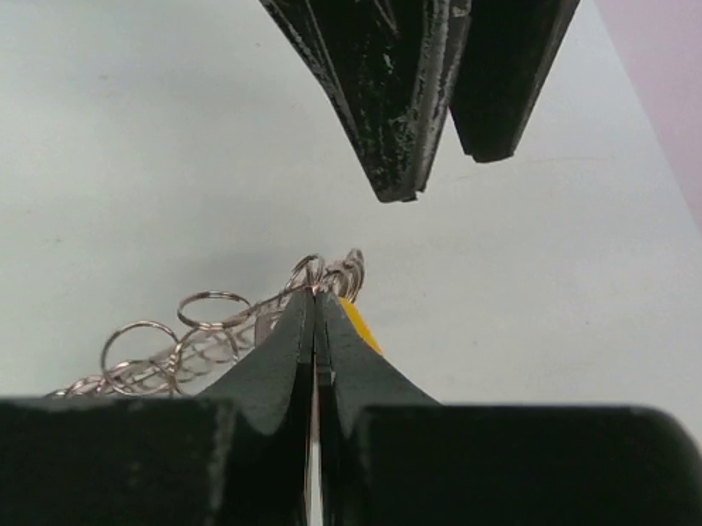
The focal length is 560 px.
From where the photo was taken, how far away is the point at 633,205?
590 millimetres

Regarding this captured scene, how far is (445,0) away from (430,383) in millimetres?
331

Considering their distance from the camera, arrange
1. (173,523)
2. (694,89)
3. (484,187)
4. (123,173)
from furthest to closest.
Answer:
(694,89) → (484,187) → (123,173) → (173,523)

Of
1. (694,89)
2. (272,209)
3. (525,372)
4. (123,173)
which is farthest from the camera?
(694,89)

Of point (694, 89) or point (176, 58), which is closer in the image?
point (176, 58)

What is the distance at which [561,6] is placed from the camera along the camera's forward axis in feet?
0.376

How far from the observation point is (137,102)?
0.363 meters

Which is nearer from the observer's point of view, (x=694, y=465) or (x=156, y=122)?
(x=694, y=465)

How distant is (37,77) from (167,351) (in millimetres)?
195

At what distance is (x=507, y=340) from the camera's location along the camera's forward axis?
45.0cm

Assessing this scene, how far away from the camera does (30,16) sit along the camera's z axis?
0.346 metres

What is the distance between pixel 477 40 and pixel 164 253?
0.260 m

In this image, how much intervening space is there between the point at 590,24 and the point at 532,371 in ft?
1.512

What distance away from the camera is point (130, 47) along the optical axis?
14.69 inches

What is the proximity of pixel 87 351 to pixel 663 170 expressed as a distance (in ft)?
2.038

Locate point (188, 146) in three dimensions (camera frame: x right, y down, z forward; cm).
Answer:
(-11.1, -8.0, 37.1)

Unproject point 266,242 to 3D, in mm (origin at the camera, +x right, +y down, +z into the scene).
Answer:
(-58, -14, 375)

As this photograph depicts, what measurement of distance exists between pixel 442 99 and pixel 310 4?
3.4 cm

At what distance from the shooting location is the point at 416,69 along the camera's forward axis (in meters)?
0.109

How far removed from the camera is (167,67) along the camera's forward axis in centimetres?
38.2

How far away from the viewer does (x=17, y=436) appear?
33 millimetres

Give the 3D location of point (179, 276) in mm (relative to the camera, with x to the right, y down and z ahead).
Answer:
(-107, 8, 338)

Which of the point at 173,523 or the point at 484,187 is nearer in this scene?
the point at 173,523
